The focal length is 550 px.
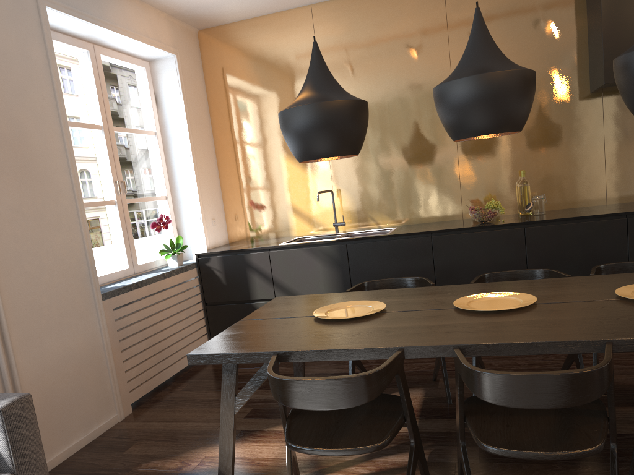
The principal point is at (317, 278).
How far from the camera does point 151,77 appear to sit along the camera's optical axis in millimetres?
4515

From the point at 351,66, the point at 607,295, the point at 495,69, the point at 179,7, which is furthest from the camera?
the point at 351,66

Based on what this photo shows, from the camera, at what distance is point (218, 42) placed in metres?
4.81

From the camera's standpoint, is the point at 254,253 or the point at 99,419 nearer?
the point at 99,419

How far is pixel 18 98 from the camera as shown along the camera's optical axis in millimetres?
2876

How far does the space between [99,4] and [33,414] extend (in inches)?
108

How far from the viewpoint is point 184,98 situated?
4525mm

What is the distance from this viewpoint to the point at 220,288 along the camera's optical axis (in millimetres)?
4477

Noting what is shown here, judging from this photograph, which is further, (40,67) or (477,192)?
(477,192)

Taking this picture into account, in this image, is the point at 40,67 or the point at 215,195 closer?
the point at 40,67

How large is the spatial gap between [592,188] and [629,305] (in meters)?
2.37

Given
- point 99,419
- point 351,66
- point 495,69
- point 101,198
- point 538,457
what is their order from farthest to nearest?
point 101,198 → point 351,66 → point 99,419 → point 495,69 → point 538,457

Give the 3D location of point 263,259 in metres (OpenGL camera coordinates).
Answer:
(-0.42, 0.15, -4.32)

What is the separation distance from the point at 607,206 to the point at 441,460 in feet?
8.67

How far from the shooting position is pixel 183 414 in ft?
11.3

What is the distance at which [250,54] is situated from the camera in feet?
15.6

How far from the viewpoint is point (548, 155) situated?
4262 mm

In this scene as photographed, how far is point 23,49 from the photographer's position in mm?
2933

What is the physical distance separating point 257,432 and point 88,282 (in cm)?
135

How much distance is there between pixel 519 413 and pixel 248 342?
1.10 m

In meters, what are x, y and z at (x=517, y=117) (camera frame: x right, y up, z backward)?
(0.80, 0.64, -2.17)

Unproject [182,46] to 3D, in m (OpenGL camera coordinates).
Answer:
(-1.12, 1.95, -4.58)

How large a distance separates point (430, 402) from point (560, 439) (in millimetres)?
1385
